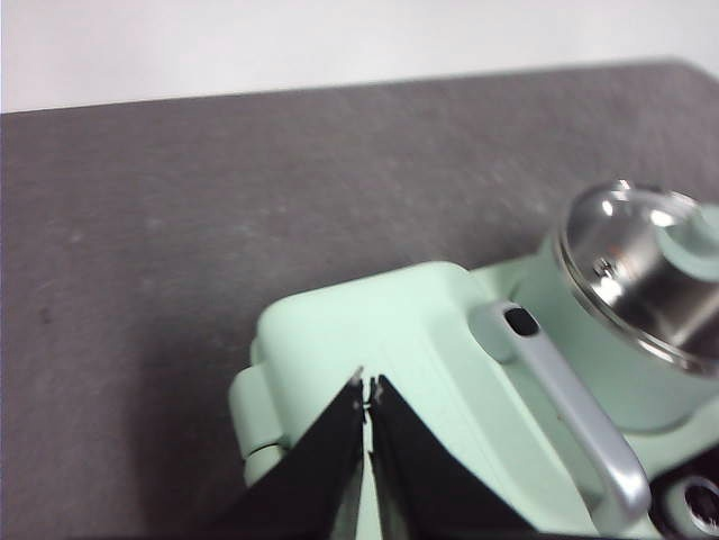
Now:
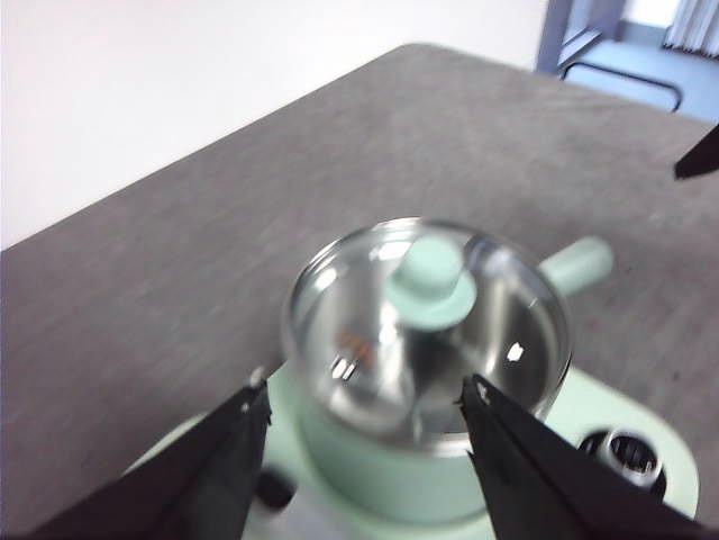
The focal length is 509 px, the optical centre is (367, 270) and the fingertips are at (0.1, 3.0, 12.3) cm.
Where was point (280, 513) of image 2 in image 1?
[524, 339]
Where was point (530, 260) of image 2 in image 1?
out of view
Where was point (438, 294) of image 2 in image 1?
[709, 252]
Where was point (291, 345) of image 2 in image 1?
[560, 238]
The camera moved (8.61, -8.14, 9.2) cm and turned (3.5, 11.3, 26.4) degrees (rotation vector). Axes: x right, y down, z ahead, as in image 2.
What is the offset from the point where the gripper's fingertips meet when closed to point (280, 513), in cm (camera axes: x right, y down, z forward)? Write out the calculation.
Same point in image 1: (524, 339)
Lens distortion: small
Corrected for the turn = (524, 339) rotated by (-3.5, -11.3, -26.4) degrees = (443, 314)
Parallax in y = 314 - 513 = -199 px
Pixels from centre = 314 - 270 = 44 px
Depth = (focal length * move down - pixels from centre * move ahead) / parallax = (509 * (-8.14) - 44 * 9.2) / (-199) = (-4143.26 - 404.8) / (-199) = -4548.06 / (-199) = 22.9 cm
Right of the camera = (x - centre x) * depth / focal length = (280 - 367) * 22.9 / 509 = -3.9 cm
Down from the camera = (y - centre y) * depth / focal length = (513 - 270) * 22.9 / 509 = 10.9 cm
Offset = (right, down, depth) - fingertips = (-3.9, 10.9, 22.9) - (0.1, 3.0, 12.3) = (-4.0, 7.9, 10.6) cm
Between the fingers? no
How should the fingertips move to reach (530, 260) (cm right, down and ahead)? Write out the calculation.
Same point in image 1: out of view, so can't triangulate
Estimated depth: about 31.7 cm
Right of the camera = (x - centre x) * depth / focal length = (530 - 367) * 31.7 / 509 = 10.2 cm
Down from the camera = (y - centre y) * depth / focal length = (260 - 270) * 31.7 / 509 = -0.6 cm
Offset = (right, down, depth) - fingertips = (10.2, -0.6, 31.7) - (0.1, 3.0, 12.3) = (10.1, -3.6, 19.4) cm
Between the fingers? no
